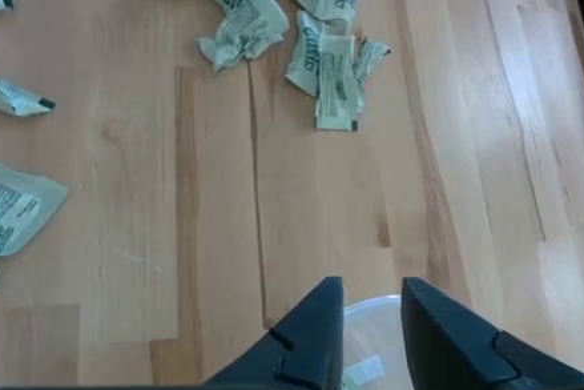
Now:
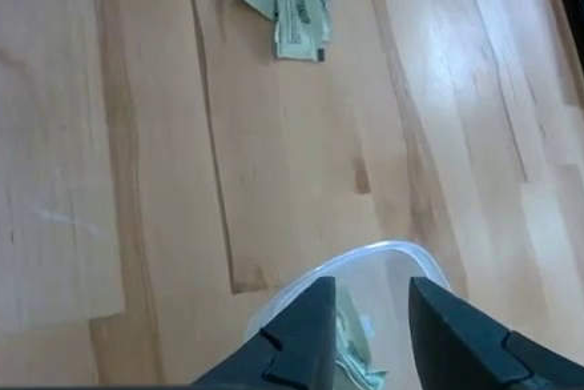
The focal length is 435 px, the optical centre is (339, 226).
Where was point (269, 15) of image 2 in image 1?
[312, 93]
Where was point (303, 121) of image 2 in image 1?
[335, 183]
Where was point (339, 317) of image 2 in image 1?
[354, 355]
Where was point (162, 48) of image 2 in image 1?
[223, 124]
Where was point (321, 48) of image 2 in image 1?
[355, 120]
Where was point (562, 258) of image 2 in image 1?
[578, 315]
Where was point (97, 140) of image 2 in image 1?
[168, 198]
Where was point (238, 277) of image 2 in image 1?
[270, 315]
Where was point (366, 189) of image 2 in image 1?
[387, 243]
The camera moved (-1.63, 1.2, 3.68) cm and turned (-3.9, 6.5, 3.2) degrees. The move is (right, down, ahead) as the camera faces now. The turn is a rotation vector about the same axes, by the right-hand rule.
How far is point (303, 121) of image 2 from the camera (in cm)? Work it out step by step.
In image 1: (335, 183)
Lens distortion: small
With the camera's turn undone = (335, 183) rotated by (3.9, -6.5, -3.2) degrees = (282, 154)
Parallax in y = 154 - 121 = 33 px
Pixels from centre = 154 - 226 = -72 px
Depth = (focal length * move down - pixels from centre * move ahead) / parallax = (435 * 1.2 - (-72) * 3.68) / 33 = (522 - (-264.96)) / 33 = 786.96 / 33 = 23.8 cm
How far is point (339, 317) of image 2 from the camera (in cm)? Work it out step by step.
In image 1: (354, 355)
Lens distortion: small
With the camera's turn undone = (354, 355) rotated by (3.9, -6.5, -3.2) degrees = (311, 324)
Parallax in x = 311 - 339 = -28 px
Pixels from centre = 311 - 339 = -28 px
Depth = (focal length * move right - pixels from centre * move ahead) / parallax = (435 * (-1.63) - (-28) * 3.68) / (-28) = (-709.05 - (-103.04)) / (-28) = -606.01 / (-28) = 21.6 cm
